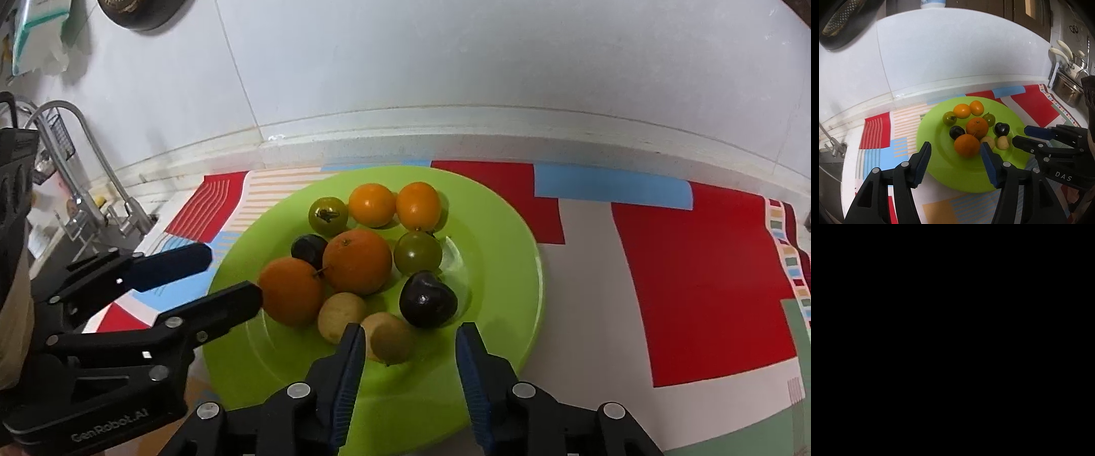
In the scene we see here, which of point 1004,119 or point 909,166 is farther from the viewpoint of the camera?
point 1004,119

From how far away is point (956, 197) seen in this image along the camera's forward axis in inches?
4.82

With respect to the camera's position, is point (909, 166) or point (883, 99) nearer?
point (909, 166)

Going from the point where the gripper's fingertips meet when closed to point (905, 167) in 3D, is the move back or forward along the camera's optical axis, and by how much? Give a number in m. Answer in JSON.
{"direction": "back", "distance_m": 0.060}

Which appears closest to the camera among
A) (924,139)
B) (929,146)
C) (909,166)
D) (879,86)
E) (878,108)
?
(909,166)

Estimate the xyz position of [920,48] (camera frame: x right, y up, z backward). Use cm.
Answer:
(-7.6, 14.7, -18.4)

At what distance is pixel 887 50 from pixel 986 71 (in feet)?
0.86

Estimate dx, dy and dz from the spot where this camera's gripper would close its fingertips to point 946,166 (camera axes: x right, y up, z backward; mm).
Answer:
(-14, -40, -18)

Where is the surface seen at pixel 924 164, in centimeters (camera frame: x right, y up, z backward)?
(-2.9, -4.5, -8.9)

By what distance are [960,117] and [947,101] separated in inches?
2.16

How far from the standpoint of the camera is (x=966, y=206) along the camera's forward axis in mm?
111

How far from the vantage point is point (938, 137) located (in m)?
0.19

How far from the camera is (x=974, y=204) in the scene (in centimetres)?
11.3

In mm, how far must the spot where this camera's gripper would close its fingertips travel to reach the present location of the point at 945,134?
71

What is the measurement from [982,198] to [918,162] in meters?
0.12

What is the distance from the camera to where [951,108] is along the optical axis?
24.1cm

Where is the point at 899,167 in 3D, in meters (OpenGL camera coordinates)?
(-0.045, -0.041, -0.069)

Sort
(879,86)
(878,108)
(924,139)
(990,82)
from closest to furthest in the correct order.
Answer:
(924,139) < (879,86) < (878,108) < (990,82)

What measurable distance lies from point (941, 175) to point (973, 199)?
0.204 ft

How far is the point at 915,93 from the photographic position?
246 millimetres

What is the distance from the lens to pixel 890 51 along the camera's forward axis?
0.16 m

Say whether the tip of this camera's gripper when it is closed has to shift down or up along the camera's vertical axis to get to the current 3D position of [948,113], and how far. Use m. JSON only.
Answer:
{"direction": "up", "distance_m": 0.042}

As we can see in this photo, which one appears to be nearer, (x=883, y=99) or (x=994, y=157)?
(x=994, y=157)

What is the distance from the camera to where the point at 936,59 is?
21.3 centimetres

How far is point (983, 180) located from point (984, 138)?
0.07 m

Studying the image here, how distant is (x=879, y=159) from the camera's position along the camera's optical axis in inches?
6.17

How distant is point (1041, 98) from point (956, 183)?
41.7 cm
